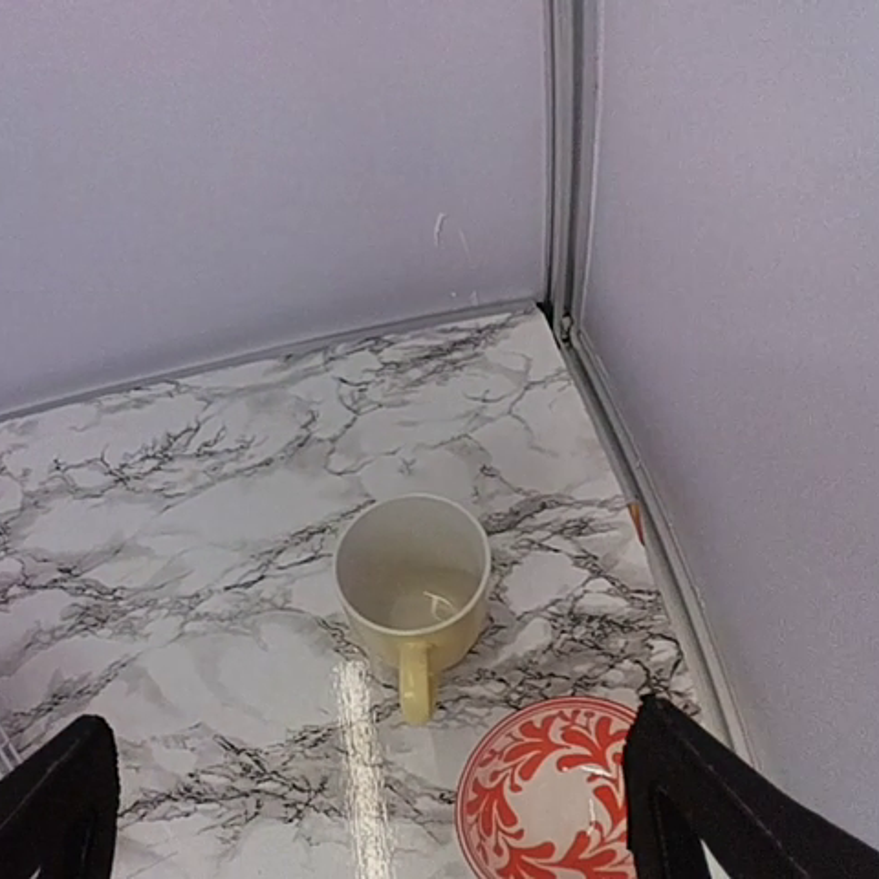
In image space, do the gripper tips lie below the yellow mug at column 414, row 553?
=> Yes.
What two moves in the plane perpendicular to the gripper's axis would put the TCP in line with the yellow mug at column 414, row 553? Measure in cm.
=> You'd move 3.2 cm right and 13.3 cm down.
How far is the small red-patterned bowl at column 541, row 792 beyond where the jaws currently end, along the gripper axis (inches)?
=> Approx. 4.9 in.
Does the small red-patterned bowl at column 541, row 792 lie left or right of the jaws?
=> For the small red-patterned bowl at column 541, row 792, it's right.
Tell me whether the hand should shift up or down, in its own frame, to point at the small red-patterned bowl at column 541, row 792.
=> It's down.
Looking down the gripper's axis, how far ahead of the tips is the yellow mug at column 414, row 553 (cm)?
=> Around 23.4 cm forward.
